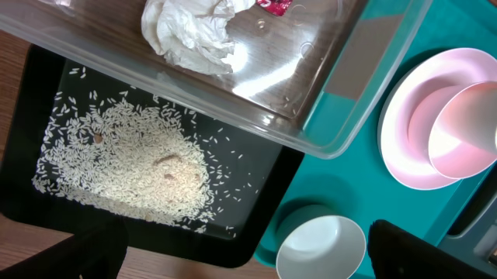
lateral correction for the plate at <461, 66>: Right.
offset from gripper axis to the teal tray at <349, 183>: Right by 5.4 in; down by 5.3 in.
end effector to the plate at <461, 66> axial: 9.6 in.
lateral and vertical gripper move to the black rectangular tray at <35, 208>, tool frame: Left by 9.3 in; down by 4.6 in.
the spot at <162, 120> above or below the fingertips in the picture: Above.
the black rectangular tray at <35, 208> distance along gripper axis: 5.6 in.
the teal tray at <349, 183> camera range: 13.6 in.
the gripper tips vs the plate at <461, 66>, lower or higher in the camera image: Lower.
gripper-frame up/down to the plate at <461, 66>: Up by 0.8 in.
